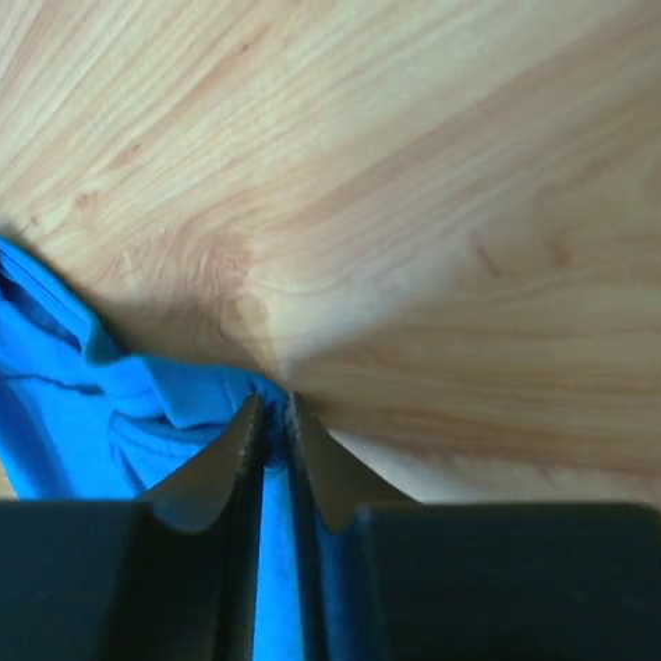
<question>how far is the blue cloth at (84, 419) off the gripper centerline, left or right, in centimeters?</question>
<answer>Left: 8.5 centimeters</answer>
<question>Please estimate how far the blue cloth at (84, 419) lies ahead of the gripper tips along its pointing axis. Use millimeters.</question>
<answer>~43 millimeters</answer>
